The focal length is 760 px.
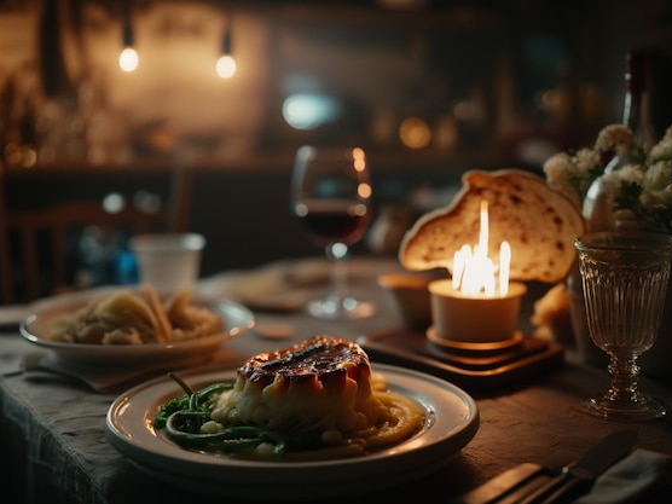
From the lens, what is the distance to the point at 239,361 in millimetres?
1029

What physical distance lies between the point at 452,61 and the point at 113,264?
7.46 feet

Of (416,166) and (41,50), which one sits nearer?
(41,50)

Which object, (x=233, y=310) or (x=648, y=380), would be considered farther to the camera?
(x=233, y=310)

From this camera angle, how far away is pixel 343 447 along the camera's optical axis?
73 cm

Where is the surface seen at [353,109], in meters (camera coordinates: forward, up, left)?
(4.03, 0.75, -0.09)

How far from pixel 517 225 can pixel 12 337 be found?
0.88 meters

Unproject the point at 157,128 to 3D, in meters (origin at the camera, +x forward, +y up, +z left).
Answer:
(3.63, 0.59, 0.85)

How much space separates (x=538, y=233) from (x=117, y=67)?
2804 mm

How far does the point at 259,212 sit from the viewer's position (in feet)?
13.0

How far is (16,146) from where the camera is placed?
326 centimetres

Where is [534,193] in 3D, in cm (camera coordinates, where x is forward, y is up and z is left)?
(116, 9, -30)

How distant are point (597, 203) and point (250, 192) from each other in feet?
9.59

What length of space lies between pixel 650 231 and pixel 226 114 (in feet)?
9.95

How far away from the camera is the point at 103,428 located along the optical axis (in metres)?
0.89

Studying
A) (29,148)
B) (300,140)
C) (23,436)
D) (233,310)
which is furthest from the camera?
(300,140)

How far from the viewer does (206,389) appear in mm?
902

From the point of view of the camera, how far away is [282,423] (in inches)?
30.1

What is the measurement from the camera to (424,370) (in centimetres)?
108

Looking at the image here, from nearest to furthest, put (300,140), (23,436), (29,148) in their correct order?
(23,436), (29,148), (300,140)

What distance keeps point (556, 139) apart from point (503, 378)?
3202 mm

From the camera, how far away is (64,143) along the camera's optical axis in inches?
132

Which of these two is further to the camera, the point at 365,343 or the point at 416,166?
the point at 416,166
